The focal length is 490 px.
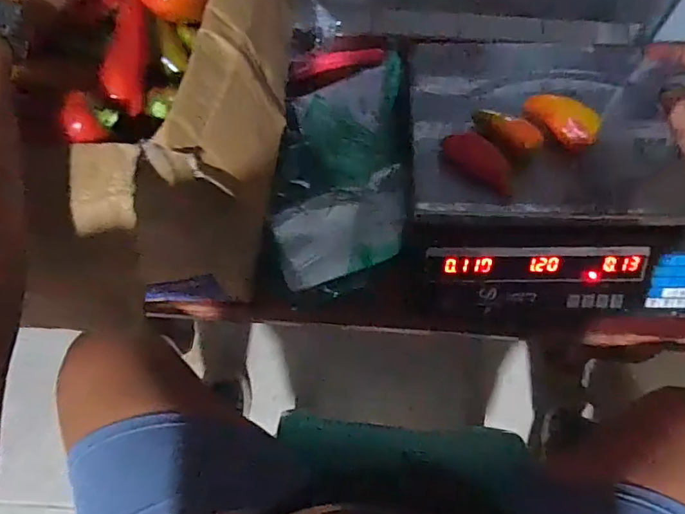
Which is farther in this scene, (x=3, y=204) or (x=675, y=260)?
(x=675, y=260)

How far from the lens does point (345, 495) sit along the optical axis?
400mm

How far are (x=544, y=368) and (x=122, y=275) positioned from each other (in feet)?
2.70

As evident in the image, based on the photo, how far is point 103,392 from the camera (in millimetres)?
507

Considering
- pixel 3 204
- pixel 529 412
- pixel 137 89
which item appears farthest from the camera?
pixel 529 412

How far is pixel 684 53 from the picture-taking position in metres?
0.38

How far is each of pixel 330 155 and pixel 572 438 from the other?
66.1 cm

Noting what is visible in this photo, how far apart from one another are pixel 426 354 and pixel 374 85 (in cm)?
52.3

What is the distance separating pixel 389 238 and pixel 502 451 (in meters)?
0.27

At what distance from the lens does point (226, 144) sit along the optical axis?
368 mm

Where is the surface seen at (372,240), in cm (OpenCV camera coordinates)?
(3.8, -2.0, 60.2)

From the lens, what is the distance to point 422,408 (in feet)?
3.03

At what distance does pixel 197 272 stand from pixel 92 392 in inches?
6.44

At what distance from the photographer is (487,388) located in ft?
3.07

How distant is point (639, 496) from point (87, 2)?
0.58m

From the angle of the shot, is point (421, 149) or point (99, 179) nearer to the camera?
point (99, 179)

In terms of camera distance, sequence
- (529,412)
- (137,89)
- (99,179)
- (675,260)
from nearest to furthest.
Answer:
(99,179) < (137,89) < (675,260) < (529,412)

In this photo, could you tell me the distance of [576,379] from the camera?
36.89 inches

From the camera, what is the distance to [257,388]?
0.96m

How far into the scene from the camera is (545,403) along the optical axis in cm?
92.5

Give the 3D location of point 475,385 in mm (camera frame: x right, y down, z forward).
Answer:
(258, 248, 935)

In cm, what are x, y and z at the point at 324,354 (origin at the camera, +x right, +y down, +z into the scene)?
(-3.3, 18.6, 93.6)

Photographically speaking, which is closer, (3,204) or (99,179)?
(3,204)
